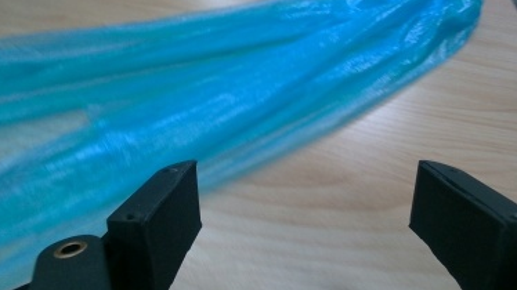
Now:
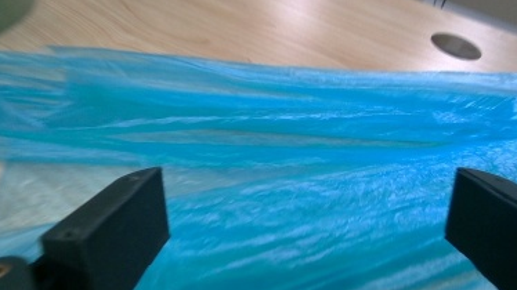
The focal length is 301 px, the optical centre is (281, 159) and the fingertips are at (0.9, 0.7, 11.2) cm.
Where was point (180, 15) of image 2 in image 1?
[39, 2]
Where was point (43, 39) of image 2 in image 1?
out of view
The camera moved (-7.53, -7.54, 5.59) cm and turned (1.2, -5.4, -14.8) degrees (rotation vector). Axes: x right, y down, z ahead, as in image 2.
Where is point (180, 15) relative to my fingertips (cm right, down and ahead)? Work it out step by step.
Same point in image 1: (39, 2)
Lens distortion: small
With the camera's turn undone = (39, 2) rotated by (-1.2, 5.4, 14.8) degrees = (127, -30)
Parallax in x = 127 - 180 = -53 px
Pixels from centre = 127 - 281 = -154 px
Depth = (focal length * move right - pixels from centre * move ahead) / parallax = (301 * (-7.53) - (-154) * 5.59) / (-53) = (-2266.53 - (-860.86)) / (-53) = -1405.67 / (-53) = 26.5 cm
Right of the camera = (x - centre x) * depth / focal length = (180 - 281) * 26.5 / 301 = -8.9 cm
Down from the camera = (y - centre y) * depth / focal length = (15 - 159) * 26.5 / 301 = -12.7 cm
Offset = (right, down, depth) - fingertips = (-8.9, -12.7, 26.5) - (0.9, 0.7, 11.2) = (-9.8, -13.4, 15.3) cm
Would closing now pinch that exact spot? no
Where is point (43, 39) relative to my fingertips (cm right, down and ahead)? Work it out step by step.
Same point in image 1: out of view, so can't triangulate
Depth by eye ≈ 21.4 cm
Right of the camera ≈ -17.1 cm
Down from the camera ≈ -8.7 cm
Offset = (right, down, depth) - fingertips = (-17.1, -8.7, 21.4) - (0.9, 0.7, 11.2) = (-18.0, -9.4, 10.2) cm
Would closing now pinch that exact spot? no
